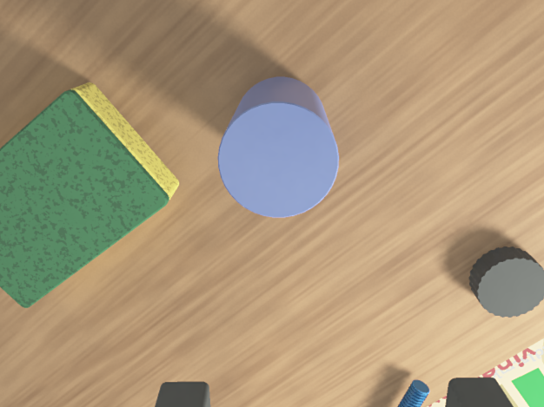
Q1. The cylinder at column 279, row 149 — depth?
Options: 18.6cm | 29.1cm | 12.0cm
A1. 18.6cm

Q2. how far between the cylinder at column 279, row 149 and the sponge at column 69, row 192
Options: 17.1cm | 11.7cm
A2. 11.7cm

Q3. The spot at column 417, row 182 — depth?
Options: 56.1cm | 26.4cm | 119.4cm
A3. 26.4cm

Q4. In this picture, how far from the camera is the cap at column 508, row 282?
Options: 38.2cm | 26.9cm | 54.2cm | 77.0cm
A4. 26.9cm

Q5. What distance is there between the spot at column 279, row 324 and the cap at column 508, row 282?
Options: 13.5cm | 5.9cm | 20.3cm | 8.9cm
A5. 13.5cm

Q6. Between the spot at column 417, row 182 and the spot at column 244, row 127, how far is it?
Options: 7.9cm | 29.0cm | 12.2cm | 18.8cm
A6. 12.2cm

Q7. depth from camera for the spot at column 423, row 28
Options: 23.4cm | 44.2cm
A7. 23.4cm

